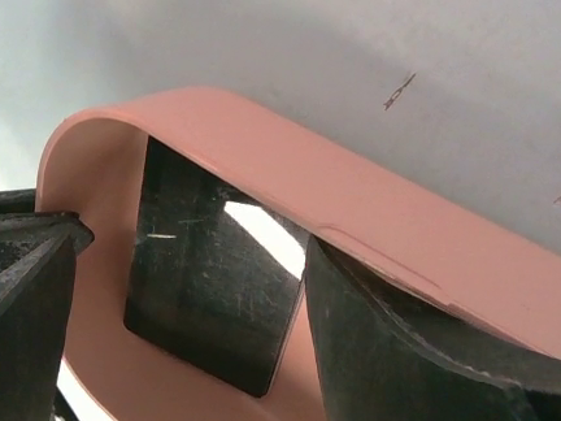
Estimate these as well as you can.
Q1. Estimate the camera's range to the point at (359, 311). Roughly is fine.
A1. 10 cm.

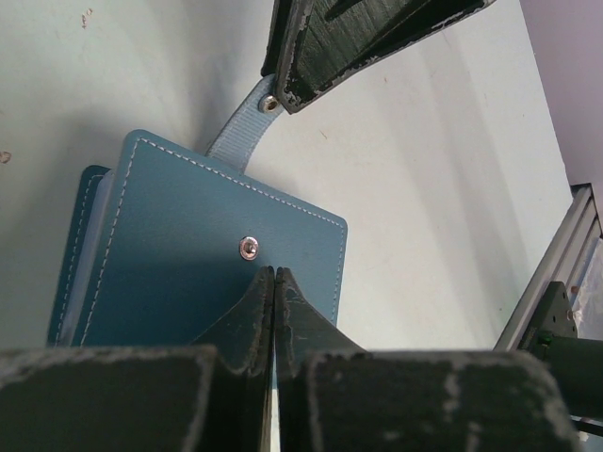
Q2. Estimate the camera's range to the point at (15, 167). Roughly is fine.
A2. 12 cm.

